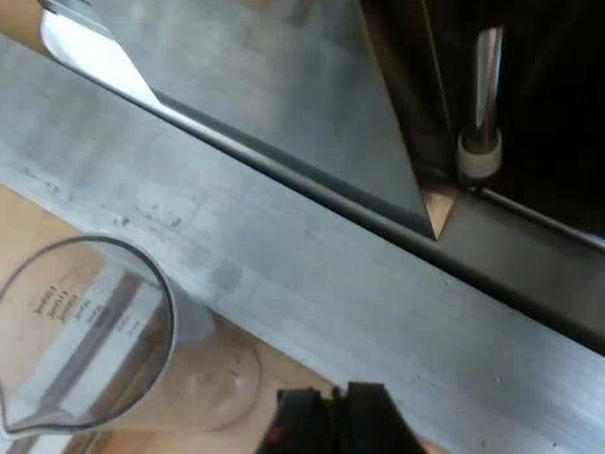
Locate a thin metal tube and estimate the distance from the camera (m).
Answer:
(487, 76), 0.185 m

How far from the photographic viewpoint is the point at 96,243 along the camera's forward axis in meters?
0.219

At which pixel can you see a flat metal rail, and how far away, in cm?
(319, 290), 26.5 cm

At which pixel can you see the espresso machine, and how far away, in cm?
[241, 56], 22.1 cm

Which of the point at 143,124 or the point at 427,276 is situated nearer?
the point at 427,276

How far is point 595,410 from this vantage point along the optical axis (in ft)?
0.771

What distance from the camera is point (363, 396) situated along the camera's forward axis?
0.108 m

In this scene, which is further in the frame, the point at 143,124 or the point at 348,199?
the point at 143,124

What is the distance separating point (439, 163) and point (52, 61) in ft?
0.549

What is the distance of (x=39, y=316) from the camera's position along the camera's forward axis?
232 mm

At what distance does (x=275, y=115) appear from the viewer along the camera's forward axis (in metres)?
0.250

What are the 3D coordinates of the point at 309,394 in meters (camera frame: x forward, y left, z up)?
(0.110, -0.001, -0.024)

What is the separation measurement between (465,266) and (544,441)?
0.198 feet

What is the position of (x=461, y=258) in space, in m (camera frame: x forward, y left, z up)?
(0.259, -0.052, -0.010)

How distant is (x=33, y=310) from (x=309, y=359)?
0.087m

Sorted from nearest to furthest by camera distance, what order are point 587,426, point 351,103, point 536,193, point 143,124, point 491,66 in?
1. point 491,66
2. point 351,103
3. point 587,426
4. point 536,193
5. point 143,124

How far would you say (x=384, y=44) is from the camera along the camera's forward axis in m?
0.172

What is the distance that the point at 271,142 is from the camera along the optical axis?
28.0 centimetres

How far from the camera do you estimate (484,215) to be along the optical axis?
25.8cm

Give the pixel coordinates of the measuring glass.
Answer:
(85, 329)

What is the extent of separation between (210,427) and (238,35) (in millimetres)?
149
